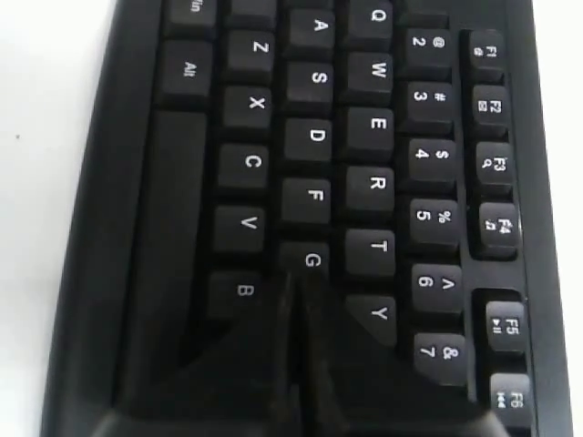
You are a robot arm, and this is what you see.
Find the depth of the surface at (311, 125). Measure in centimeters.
approx. 13.5cm

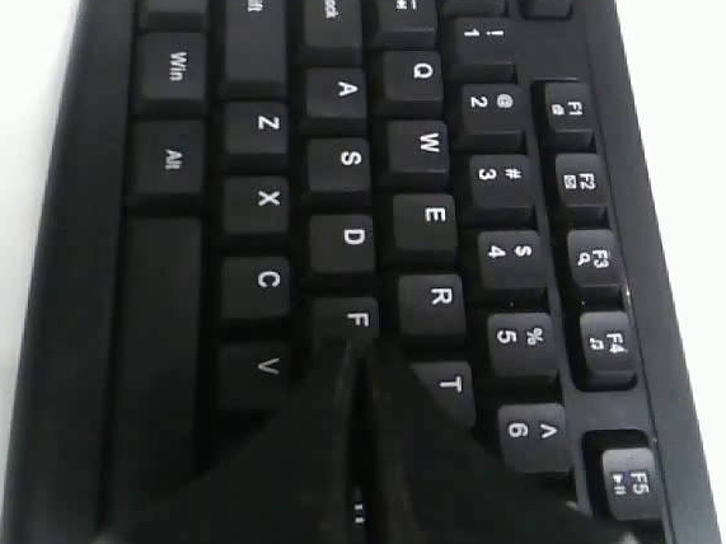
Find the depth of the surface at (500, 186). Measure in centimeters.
approx. 14.4cm

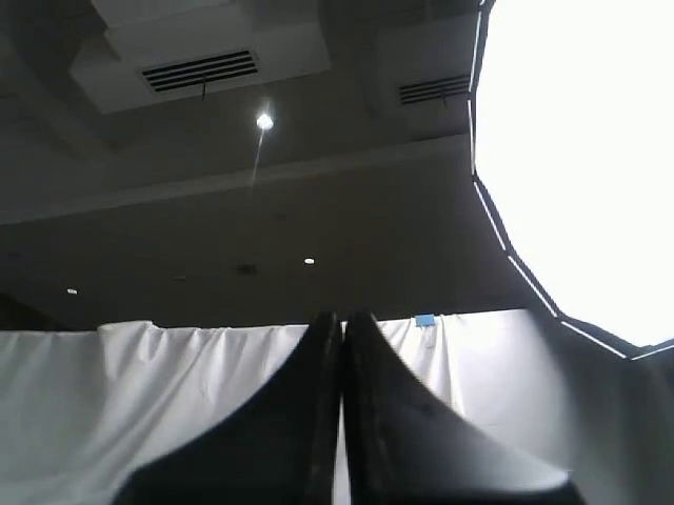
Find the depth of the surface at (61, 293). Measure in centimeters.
approx. 425.9cm

